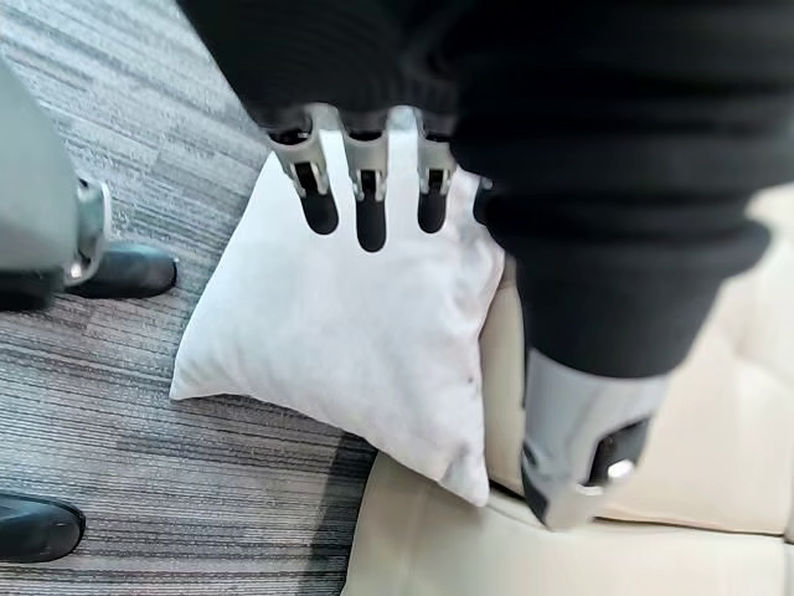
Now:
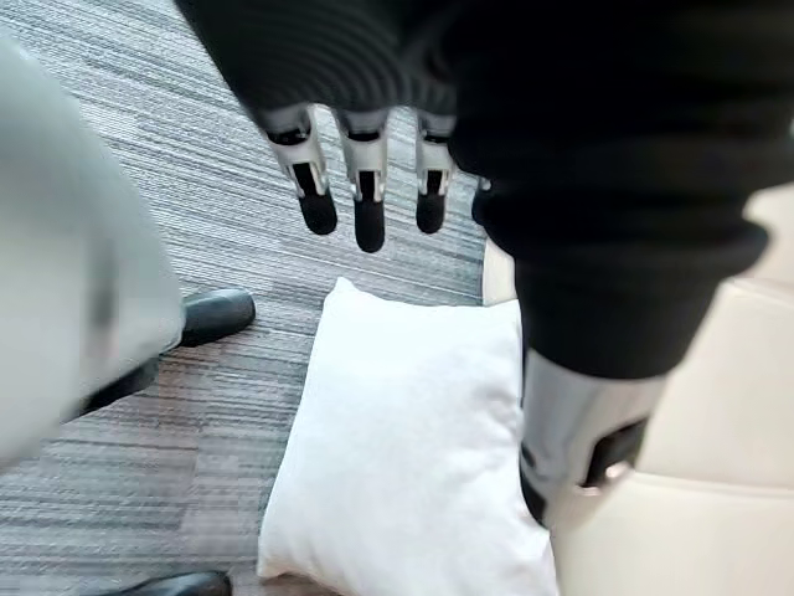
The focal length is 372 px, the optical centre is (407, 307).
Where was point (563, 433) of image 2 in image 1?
on the gripper
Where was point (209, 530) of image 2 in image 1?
[116, 341]
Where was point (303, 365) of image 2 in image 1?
[248, 204]
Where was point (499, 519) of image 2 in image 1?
[436, 304]
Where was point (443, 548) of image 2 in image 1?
[377, 326]
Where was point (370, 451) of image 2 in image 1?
[313, 249]
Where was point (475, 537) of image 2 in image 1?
[410, 318]
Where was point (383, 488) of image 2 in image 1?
[323, 282]
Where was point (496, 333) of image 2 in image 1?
hidden
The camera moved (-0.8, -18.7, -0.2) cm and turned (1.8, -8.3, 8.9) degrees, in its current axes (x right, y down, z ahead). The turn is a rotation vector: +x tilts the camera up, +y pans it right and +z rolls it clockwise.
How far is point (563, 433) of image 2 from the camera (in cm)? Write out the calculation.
Same point in image 1: it moves with the camera, so can't triangulate
Estimated depth ≈ 7.0 cm
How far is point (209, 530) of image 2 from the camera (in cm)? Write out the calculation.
Same point in image 1: (116, 341)
Lens distortion: small
Corrected for the turn = (116, 341) rotated by (-1.8, 8.3, -8.9) degrees = (202, 386)
Parallax in y = 386 - 530 = -144 px
Pixels from centre = 386 - 307 = 79 px
Depth = (focal length · move down - pixels from centre · move ahead) / parallax = (372 · (-18.7) - 79 · (-0.2)) / (-144) = (-6956.4 - (-15.8)) / (-144) = -6940.6 / (-144) = 48.2 cm
